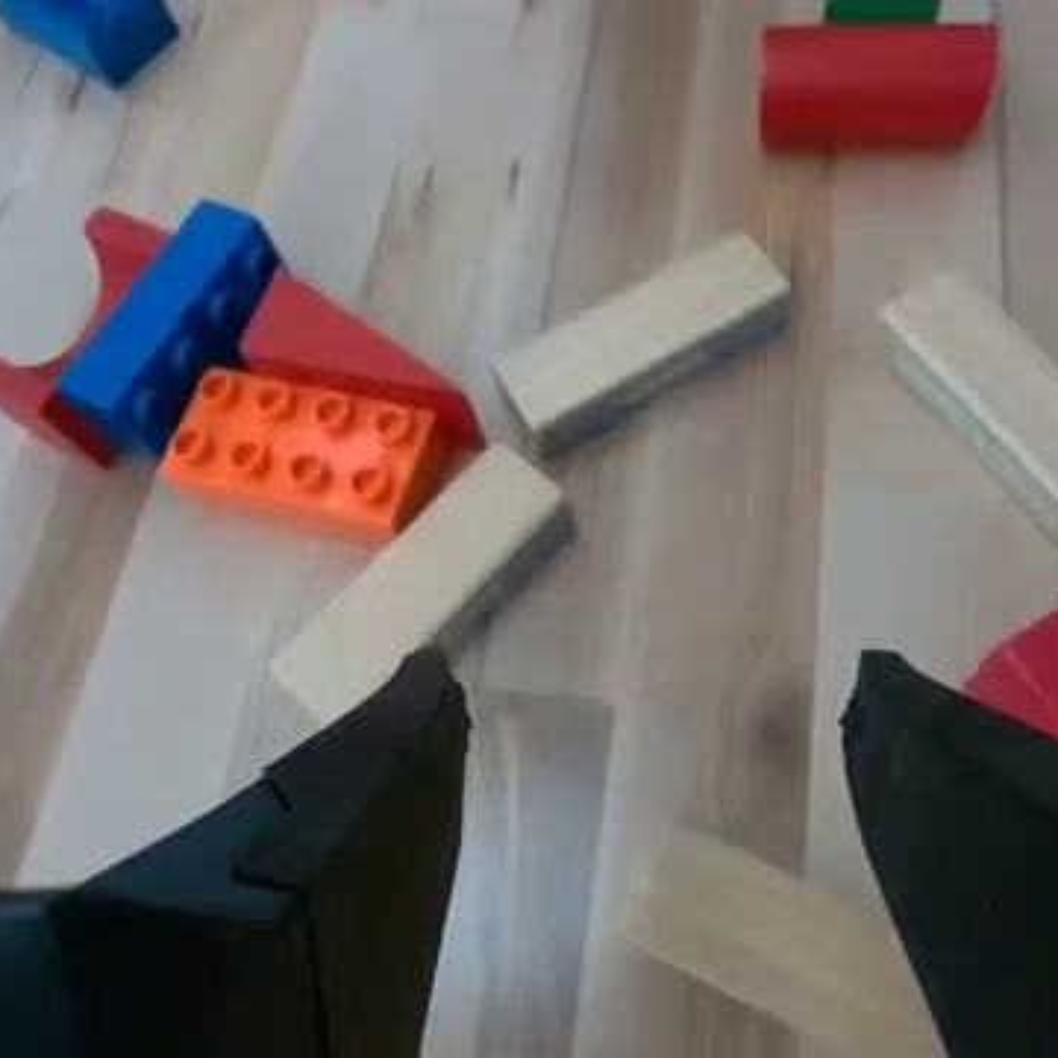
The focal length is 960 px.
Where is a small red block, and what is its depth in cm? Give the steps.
Pixel: (871, 86)
Endpoints: (762, 86), (991, 86)
Apparent span = 991 - 762 = 229 px
Actual span ~ 6.0 cm
Distance = focal length * actual span / apparent span = 960 * 6.0 / 229 = 25.2 cm
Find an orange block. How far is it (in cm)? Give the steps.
Pixel: (324, 456)
Endpoints: (180, 427), (438, 484)
Apparent span = sqrt((438 - 180)**2 + (484 - 427)**2) = 264 px
Actual span ~ 6.6 cm
Distance = focal length * actual span / apparent span = 960 * 6.6 / 264 = 24.0 cm
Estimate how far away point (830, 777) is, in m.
0.204
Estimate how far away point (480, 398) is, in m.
0.255
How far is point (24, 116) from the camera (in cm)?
32.6
